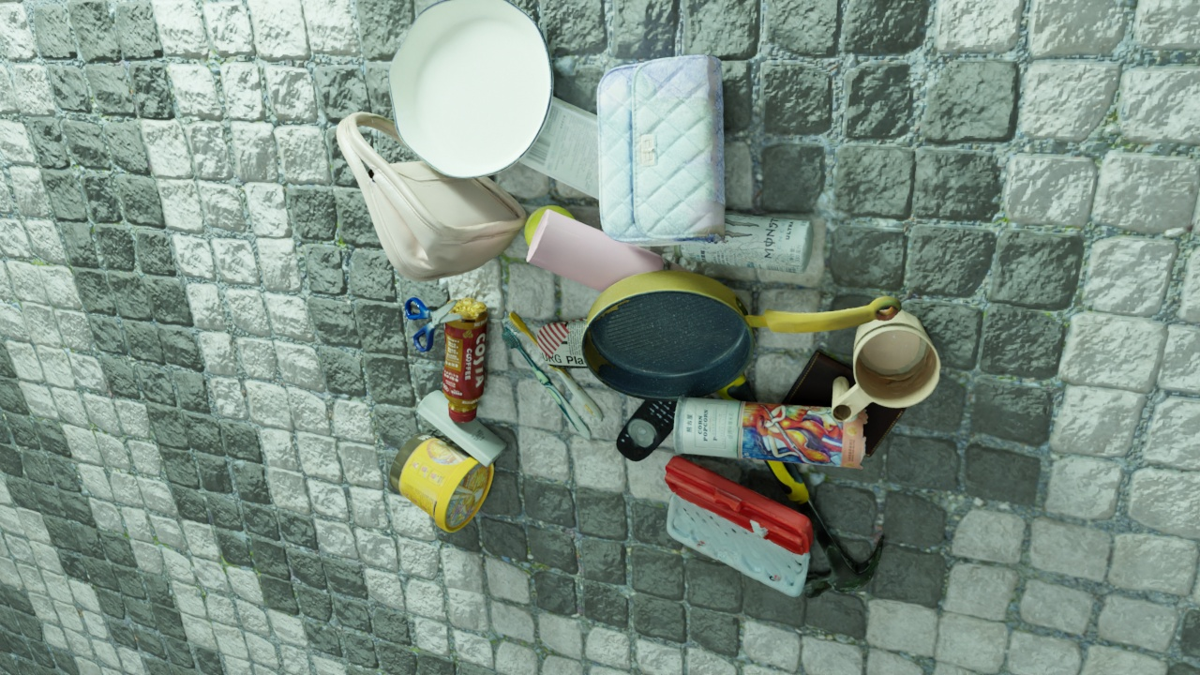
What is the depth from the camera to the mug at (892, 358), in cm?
92.2
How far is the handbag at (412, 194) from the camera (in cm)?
102.4
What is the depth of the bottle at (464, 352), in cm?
118.0
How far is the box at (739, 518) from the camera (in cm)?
110.3
